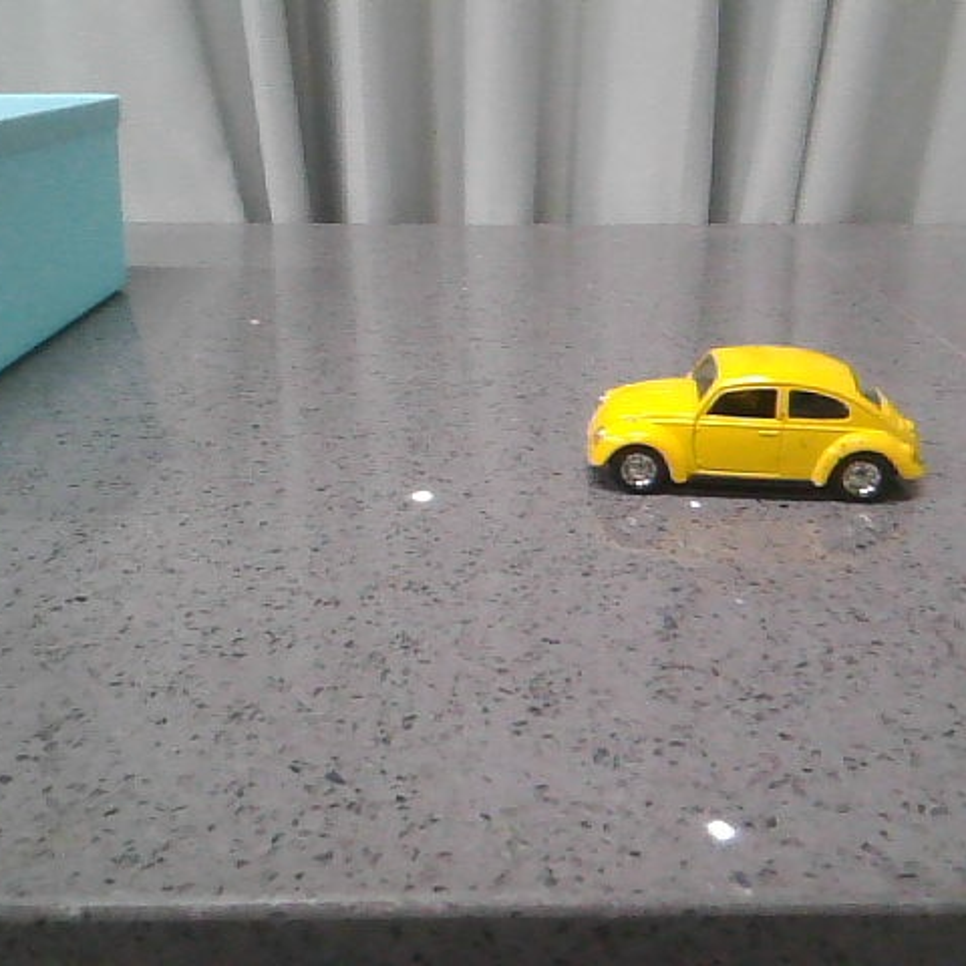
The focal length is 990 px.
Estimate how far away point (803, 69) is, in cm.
71.3
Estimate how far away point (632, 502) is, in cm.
31.4
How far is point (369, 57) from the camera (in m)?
0.722
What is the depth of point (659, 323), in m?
0.772
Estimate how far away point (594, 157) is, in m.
0.767
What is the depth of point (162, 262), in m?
0.763
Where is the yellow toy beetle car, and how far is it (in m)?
(801, 415), 0.303 m
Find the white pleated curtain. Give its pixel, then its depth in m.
(238, 111), 0.791 m
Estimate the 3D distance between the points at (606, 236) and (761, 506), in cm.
50.1
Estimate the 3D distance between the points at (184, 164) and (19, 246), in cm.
33.5
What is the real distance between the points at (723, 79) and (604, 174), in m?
0.117
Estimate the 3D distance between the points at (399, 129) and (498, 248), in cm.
12.1
